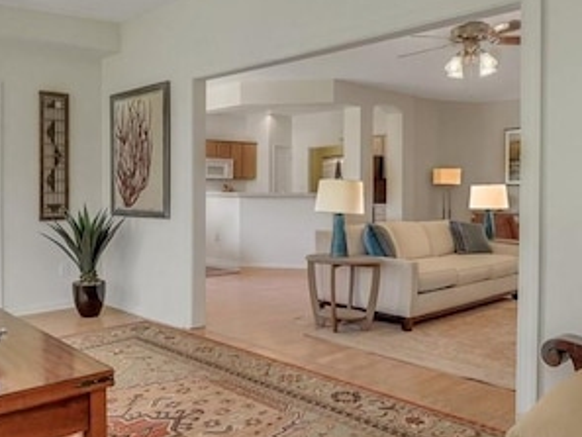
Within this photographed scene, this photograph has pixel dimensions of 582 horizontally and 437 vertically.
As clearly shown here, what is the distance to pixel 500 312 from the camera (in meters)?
5.68

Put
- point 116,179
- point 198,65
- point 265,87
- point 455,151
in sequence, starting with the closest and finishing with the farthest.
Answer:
point 198,65 → point 116,179 → point 265,87 → point 455,151

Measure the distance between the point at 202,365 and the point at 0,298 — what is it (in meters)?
2.22

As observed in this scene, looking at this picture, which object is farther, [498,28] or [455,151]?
[455,151]

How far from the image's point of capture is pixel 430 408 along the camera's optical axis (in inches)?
121

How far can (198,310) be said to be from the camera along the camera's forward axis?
448cm

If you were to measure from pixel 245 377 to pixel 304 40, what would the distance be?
6.86ft

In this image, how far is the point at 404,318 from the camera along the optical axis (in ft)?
15.7

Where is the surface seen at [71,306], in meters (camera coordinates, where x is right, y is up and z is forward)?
(-2.11, -0.85, 5.00)

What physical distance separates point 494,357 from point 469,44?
8.02 ft

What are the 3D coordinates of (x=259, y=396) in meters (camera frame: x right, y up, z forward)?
(-0.20, -0.96, 3.06)

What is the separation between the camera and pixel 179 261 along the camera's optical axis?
4.49 m

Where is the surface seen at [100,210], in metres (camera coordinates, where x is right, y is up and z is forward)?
(-1.89, 0.08, 5.19)

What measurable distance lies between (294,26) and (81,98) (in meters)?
2.50

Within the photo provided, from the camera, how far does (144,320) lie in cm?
465

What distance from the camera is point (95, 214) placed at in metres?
5.17

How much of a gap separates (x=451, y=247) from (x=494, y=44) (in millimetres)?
1974

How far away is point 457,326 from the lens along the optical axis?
505cm

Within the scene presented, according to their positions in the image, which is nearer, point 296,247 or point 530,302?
point 530,302

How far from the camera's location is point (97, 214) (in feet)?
16.9

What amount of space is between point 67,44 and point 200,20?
4.33ft

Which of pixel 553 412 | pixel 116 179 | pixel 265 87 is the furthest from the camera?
pixel 265 87

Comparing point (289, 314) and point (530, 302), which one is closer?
point (530, 302)
